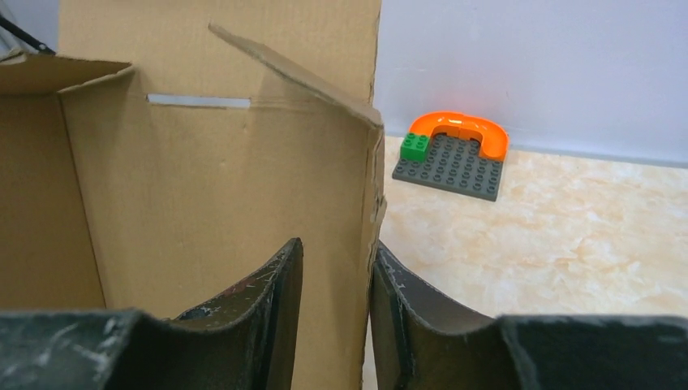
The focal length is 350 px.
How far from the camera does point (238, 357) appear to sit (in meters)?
0.06

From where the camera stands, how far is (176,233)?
0.666 feet

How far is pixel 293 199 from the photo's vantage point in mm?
174

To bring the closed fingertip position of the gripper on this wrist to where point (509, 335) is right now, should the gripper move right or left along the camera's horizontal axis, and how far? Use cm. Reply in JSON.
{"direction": "right", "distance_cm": 2.0}

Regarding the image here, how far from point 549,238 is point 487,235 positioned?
0.210 feet

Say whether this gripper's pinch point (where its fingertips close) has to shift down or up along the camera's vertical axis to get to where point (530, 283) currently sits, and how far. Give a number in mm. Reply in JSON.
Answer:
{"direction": "down", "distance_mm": 62}

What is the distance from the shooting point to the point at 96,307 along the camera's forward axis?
0.733 feet

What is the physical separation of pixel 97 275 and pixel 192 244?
0.263ft

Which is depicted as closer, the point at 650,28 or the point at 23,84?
the point at 23,84

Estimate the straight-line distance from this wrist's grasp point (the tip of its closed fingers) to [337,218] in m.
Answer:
0.02

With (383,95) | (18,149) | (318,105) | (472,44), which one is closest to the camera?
(318,105)

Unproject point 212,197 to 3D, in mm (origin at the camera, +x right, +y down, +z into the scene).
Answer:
(-71, 0, 190)

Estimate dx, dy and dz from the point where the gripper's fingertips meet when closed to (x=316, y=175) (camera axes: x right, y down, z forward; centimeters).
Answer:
(-0.9, -3.1, 1.9)

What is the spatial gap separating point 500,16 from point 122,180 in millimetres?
416

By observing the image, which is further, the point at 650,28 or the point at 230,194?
the point at 650,28

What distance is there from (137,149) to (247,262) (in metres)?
0.09

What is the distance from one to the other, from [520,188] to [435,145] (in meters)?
0.12

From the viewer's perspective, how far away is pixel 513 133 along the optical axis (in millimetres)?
497

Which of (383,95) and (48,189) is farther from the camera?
(383,95)

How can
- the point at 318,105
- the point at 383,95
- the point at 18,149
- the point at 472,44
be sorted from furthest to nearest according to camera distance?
1. the point at 383,95
2. the point at 472,44
3. the point at 18,149
4. the point at 318,105

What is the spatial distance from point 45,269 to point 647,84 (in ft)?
1.92

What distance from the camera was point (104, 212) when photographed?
0.698 ft

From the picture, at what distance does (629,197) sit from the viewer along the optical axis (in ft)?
1.32

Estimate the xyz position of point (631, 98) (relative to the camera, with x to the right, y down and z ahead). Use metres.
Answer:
(0.347, -0.119, 0.419)

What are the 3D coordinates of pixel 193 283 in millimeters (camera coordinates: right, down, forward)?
(-89, 51, 207)

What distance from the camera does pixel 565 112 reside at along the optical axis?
456 mm

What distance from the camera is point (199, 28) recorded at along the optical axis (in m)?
0.17
